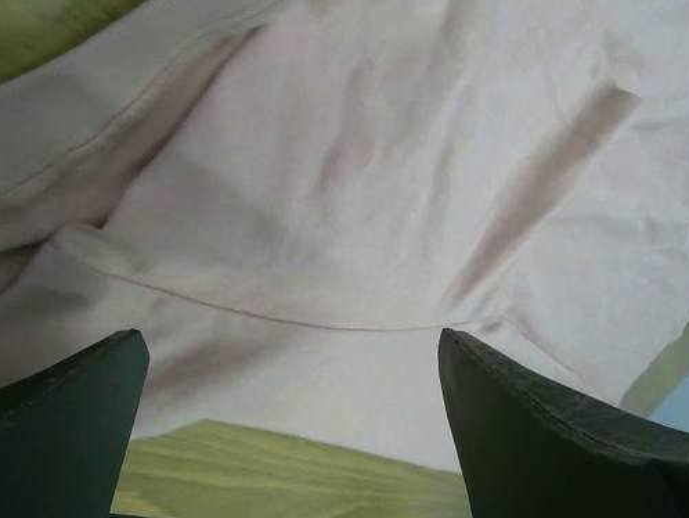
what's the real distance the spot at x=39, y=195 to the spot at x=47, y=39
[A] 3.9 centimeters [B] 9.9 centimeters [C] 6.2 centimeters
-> A
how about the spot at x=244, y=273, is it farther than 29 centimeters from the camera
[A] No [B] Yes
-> A
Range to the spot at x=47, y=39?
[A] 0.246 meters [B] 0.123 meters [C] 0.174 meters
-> B
